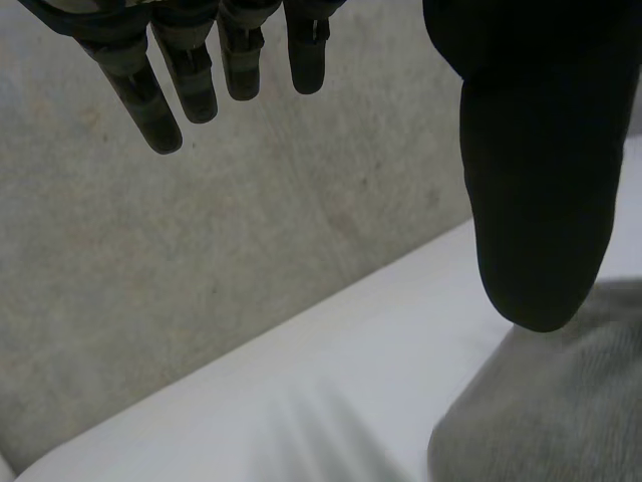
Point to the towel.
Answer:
[552,403]

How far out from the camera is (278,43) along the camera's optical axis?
63.1 centimetres

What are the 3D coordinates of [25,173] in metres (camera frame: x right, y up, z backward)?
(-0.414, 0.099, -0.544)

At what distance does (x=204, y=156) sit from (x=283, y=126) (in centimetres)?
13.6

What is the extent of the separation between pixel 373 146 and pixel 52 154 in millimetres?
492

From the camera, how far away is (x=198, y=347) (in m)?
0.624

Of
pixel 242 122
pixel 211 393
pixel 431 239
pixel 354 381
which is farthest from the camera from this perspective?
pixel 431 239

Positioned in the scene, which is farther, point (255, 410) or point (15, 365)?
point (15, 365)

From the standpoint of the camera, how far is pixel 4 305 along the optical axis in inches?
21.55

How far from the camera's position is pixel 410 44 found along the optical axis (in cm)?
69.6

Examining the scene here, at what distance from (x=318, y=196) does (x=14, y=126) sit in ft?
1.458

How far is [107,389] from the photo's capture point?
591 mm

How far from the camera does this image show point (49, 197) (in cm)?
55.4

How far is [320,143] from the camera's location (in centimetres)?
66.1

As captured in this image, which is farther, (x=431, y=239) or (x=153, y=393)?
(x=431, y=239)

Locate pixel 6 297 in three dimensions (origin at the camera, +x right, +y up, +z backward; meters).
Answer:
(-0.443, -0.075, -0.548)

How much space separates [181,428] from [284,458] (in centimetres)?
18.5

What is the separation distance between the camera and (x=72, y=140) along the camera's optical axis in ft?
1.832
